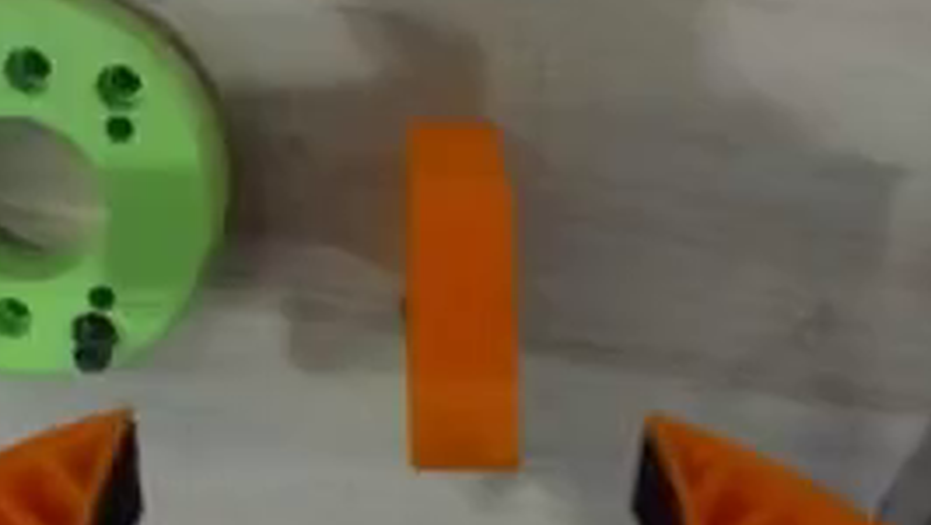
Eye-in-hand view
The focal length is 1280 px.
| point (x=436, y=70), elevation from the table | 0.0 cm |
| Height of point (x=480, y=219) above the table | 5.3 cm |
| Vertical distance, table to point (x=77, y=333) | 2.0 cm |
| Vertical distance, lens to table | 28.2 cm |
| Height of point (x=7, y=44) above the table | 2.0 cm |
